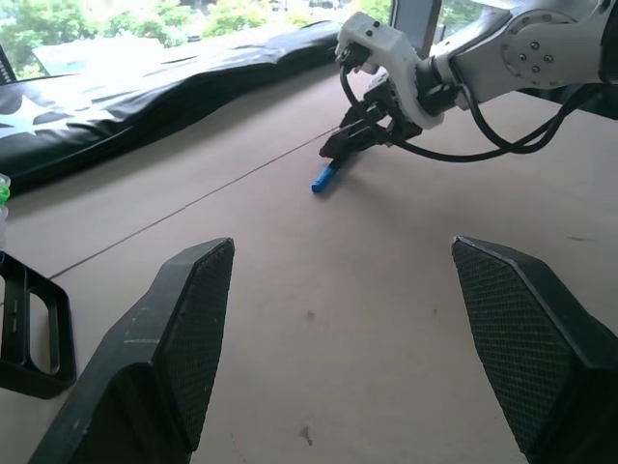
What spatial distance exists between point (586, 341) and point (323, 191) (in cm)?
30.1

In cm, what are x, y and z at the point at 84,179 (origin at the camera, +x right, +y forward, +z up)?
(-21.4, 36.3, 5.0)

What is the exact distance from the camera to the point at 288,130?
0.453 metres

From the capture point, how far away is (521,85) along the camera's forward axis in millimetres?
270

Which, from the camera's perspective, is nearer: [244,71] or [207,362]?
[207,362]

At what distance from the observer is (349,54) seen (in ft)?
1.019

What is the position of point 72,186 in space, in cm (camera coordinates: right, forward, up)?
(-22.0, 35.3, 4.3)

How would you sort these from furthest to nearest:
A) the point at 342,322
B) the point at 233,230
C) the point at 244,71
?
the point at 244,71 → the point at 233,230 → the point at 342,322

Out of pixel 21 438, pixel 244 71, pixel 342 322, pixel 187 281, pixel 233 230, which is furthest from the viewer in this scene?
pixel 244 71

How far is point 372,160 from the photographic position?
1.310 ft

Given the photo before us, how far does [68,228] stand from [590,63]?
0.386 m

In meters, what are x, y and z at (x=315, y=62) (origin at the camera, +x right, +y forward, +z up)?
(0.010, 0.600, 0.267)

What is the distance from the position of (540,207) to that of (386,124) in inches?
6.48

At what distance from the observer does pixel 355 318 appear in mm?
242

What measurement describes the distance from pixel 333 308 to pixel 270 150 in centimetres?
22.4

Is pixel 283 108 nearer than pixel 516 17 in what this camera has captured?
No

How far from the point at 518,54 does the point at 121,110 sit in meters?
0.366

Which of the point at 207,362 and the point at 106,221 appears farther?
the point at 106,221

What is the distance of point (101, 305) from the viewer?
0.242 meters

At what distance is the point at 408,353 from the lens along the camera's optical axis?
224 mm

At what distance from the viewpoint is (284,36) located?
1.996ft

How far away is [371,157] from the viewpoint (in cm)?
40.4

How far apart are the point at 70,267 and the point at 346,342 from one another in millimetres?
201
